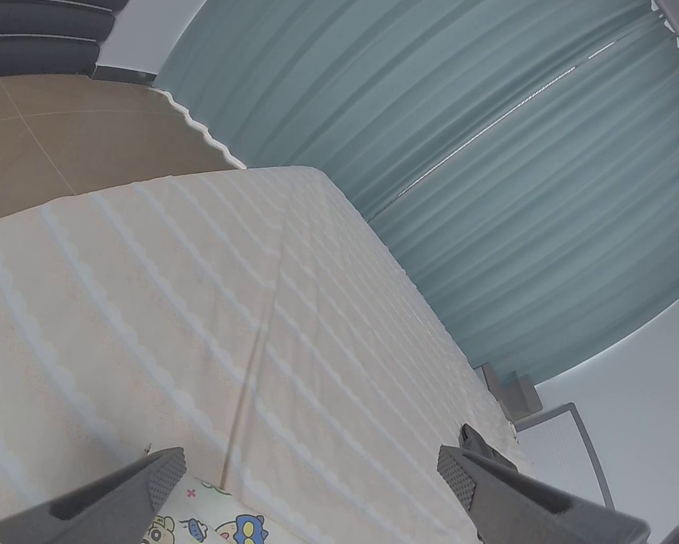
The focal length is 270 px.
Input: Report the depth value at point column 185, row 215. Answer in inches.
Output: Around 15.3 inches.
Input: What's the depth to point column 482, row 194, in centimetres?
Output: Around 134.7 centimetres.
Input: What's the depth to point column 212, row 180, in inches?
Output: It's roughly 20.1 inches from the lens.
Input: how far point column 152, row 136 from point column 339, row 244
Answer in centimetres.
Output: Roughly 121.9 centimetres.
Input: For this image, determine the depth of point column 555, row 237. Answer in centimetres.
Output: I'd estimate 131.7 centimetres.
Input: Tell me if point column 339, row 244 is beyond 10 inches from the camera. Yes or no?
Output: Yes.
